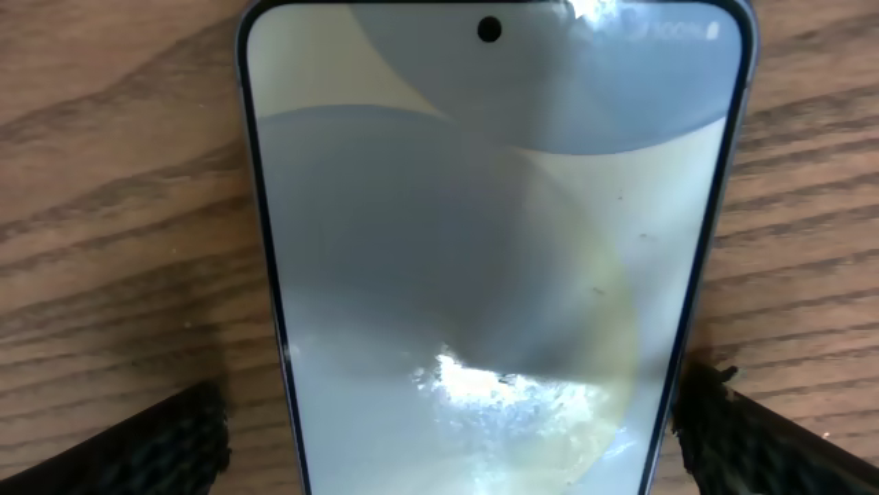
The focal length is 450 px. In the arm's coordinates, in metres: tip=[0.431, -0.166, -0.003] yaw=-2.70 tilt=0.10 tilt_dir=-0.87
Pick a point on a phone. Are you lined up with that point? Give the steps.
Phone: pixel (480, 248)
Going straight down, the gripper lands at: (436, 406)
Error right in the image ≈ 0.007 m
Error up in the image ≈ 0.039 m
Image right, in the arm's axes = (cos(yaw), sin(yaw)) = (cos(-2.70), sin(-2.70)) = (-0.904, -0.427)
Image up, in the arm's axes = (-sin(yaw), cos(yaw)) = (0.427, -0.904)
Move = error right × image right + error up × image up = 0.007 × (-0.904, -0.427) + 0.039 × (0.427, -0.904) = (0.010, -0.038) m
New position = tip + move = (0.431, -0.166) + (0.010, -0.038) = (0.441, -0.204) m
Length of the move = √(0.010² + (-0.038)²) = 0.039 m
Lined up (within 0.02 m)? 0.039 ≥ 0.02, so no
